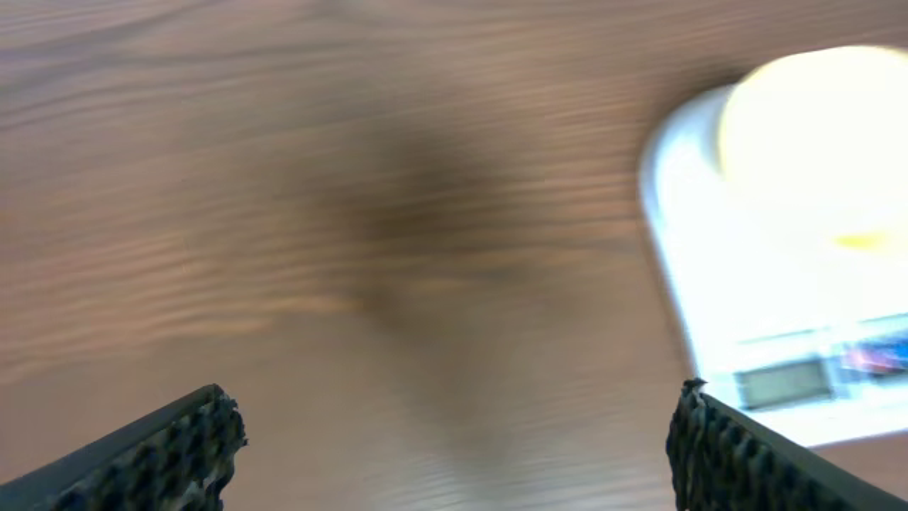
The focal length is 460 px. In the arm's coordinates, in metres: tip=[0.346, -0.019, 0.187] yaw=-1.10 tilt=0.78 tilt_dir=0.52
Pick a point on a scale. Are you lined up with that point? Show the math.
Scale: pixel (796, 318)
Going straight down, the gripper lands at: (471, 414)
Gap right in the picture ≈ 0.191 m
Gap up in the picture ≈ 0.054 m
Picture right, in the arm's axes = (cos(yaw), sin(yaw)) = (cos(-1.10), sin(-1.10)) = (0.454, -0.891)
Picture up, in the arm's axes = (-sin(yaw), cos(yaw)) = (0.891, 0.454)
Move = gap right × picture right + gap up × picture up = 0.191 × (0.454, -0.891) + 0.054 × (0.891, 0.454) = (0.135, -0.146) m
Goal = tip + move = (0.346, -0.019) + (0.135, -0.146) = (0.481, -0.165) m
Distance to move = √(0.135² + (-0.146)²) = 0.199 m
Lined up (within 0.02 m)? 0.199 ≥ 0.02, so no
